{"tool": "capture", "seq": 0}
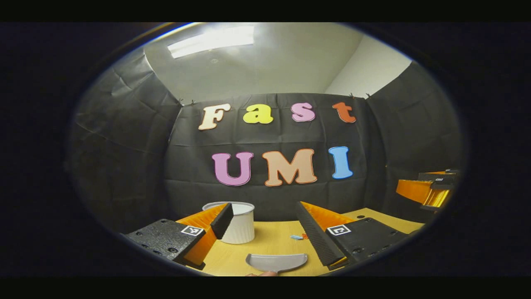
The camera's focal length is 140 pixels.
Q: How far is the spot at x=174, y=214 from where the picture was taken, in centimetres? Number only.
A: 63.7
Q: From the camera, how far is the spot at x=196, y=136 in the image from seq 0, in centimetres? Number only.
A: 71.0
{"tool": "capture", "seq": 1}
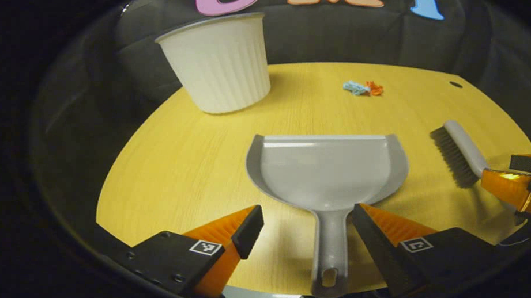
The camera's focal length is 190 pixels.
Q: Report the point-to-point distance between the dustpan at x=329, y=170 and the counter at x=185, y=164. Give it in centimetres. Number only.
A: 23.1
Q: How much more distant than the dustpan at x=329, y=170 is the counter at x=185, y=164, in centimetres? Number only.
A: 7.1
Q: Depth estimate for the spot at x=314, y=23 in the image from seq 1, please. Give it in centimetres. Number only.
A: 48.4
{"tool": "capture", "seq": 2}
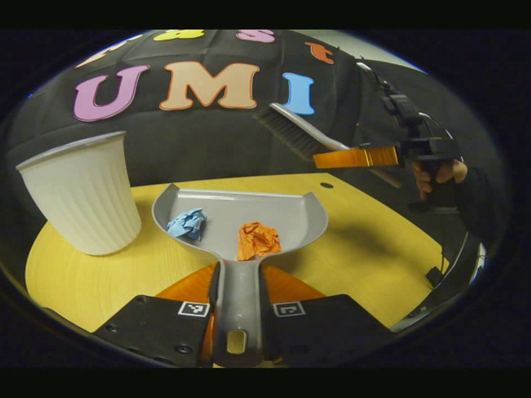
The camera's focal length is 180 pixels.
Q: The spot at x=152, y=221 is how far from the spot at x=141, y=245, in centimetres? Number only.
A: 8.0
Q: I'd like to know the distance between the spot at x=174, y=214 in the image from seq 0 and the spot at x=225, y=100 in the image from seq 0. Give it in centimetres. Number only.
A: 91.7
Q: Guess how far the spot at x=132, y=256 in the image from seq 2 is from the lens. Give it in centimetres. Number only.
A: 22.0
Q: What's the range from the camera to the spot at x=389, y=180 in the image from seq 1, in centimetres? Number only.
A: 18.9
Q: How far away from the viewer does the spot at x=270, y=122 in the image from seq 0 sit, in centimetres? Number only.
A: 70.9
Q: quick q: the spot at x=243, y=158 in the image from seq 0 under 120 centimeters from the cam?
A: yes
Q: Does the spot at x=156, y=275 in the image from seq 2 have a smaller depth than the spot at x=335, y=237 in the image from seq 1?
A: no
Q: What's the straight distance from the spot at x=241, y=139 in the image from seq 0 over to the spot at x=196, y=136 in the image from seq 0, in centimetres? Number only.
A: 27.9
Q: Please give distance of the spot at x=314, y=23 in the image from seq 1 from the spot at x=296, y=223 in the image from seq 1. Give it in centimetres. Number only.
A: 67.0
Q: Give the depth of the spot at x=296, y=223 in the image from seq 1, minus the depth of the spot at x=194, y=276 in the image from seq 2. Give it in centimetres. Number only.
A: 8.6
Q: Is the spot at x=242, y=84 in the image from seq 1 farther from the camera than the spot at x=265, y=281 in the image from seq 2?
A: yes
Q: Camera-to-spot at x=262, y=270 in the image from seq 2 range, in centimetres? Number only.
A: 11.9
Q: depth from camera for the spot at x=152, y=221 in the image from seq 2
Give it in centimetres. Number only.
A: 31.3
